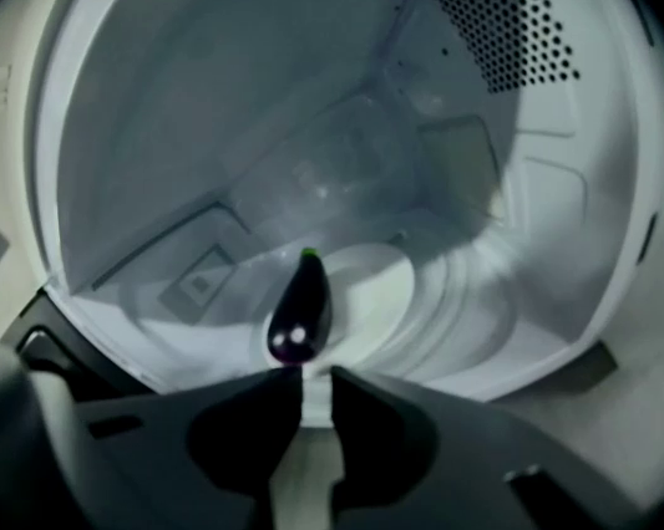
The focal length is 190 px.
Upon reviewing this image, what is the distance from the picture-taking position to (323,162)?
24.8 cm

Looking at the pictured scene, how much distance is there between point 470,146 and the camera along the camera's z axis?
100 mm

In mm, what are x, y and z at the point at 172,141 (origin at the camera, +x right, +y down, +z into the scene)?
(-123, -102, 105)

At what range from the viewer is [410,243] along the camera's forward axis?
0.186 metres

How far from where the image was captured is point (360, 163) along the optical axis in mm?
244

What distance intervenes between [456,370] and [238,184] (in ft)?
1.114

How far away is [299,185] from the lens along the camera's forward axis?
0.272 meters

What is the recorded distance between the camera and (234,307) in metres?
0.236

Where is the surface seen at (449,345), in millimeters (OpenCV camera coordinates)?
(65, 43, 90)

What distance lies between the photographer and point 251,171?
0.256 m

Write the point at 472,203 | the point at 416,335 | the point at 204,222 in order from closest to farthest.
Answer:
the point at 416,335
the point at 472,203
the point at 204,222

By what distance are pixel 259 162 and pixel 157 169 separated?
15.7 centimetres

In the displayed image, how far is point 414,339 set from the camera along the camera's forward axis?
0.106 metres

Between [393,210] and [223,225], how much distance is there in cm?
26.5

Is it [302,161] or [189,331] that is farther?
[302,161]

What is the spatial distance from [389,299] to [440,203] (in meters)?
0.133

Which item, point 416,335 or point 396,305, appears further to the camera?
point 396,305
